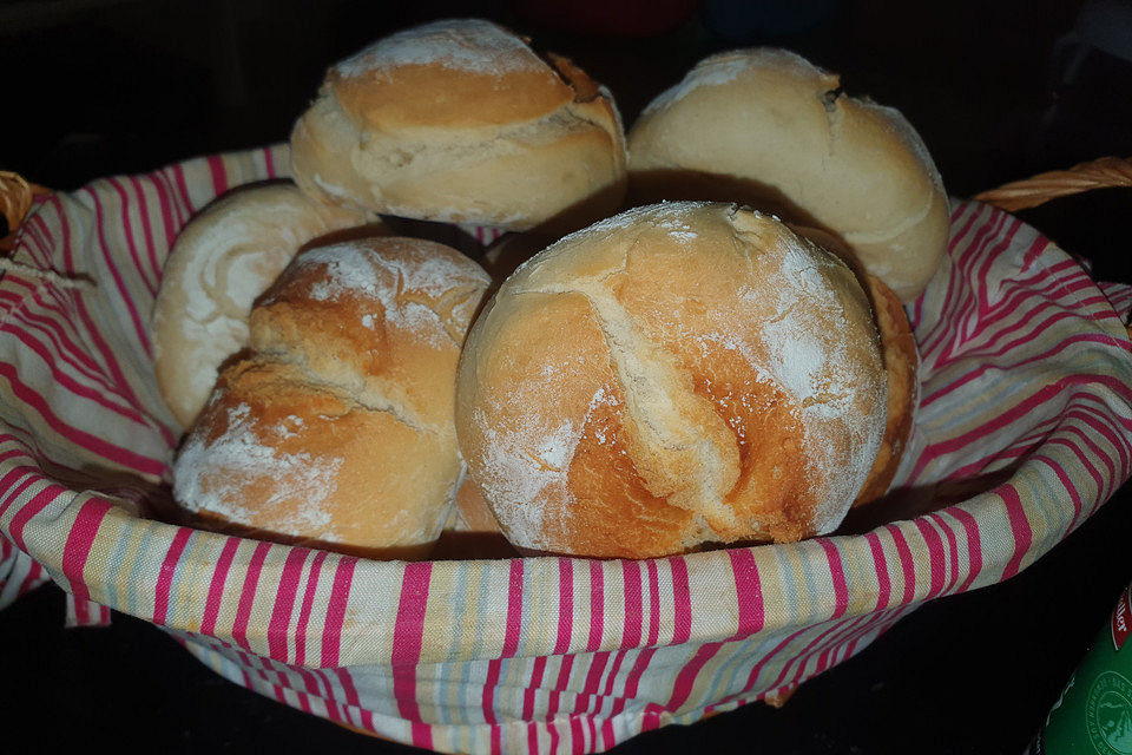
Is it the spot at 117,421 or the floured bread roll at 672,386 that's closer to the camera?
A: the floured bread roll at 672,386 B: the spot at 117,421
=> A
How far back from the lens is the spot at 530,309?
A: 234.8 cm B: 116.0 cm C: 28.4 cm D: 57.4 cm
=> C
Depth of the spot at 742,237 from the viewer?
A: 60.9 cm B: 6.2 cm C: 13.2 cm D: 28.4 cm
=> D
